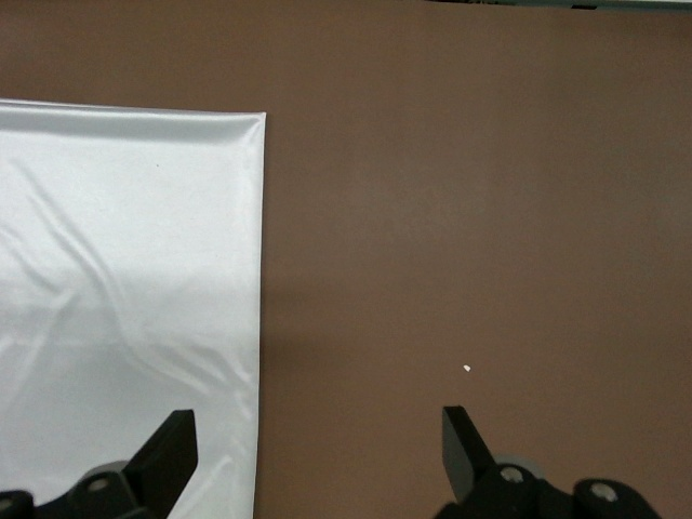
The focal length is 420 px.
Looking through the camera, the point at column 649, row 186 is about twenty-four inches away.
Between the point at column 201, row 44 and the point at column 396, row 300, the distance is eighteen inches.
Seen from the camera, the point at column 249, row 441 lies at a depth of twenty-four inches.
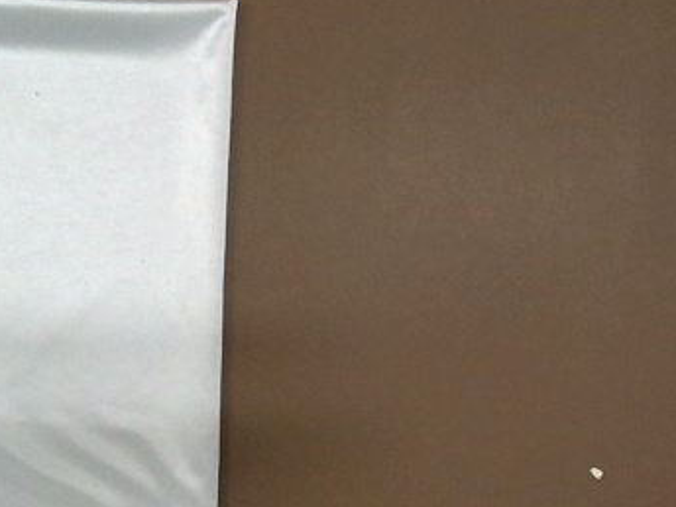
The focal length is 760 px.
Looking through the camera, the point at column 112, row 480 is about twenty-three inches away.
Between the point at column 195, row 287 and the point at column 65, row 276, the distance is four inches.
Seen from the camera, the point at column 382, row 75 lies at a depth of twenty-three inches.
